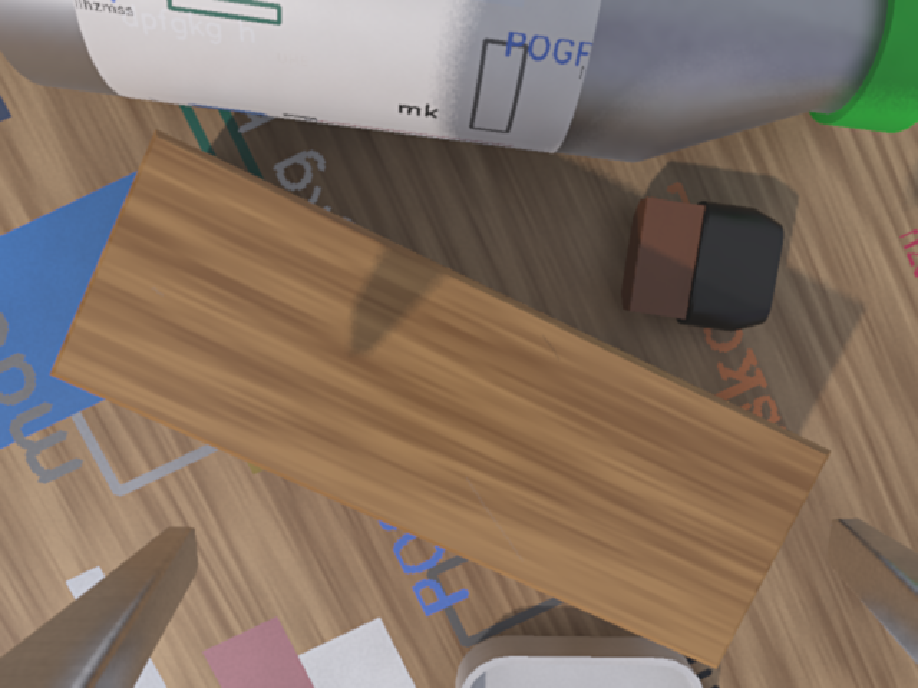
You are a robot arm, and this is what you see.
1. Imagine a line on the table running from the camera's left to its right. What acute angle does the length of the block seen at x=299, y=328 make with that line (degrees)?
about 25°
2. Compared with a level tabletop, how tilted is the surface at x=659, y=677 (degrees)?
about 0°
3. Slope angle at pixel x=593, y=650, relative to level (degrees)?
about 89°
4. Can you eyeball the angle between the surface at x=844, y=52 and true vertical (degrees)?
about 56°
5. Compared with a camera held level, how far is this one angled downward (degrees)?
about 83°
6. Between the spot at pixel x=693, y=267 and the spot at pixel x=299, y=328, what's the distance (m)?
about 0.08 m
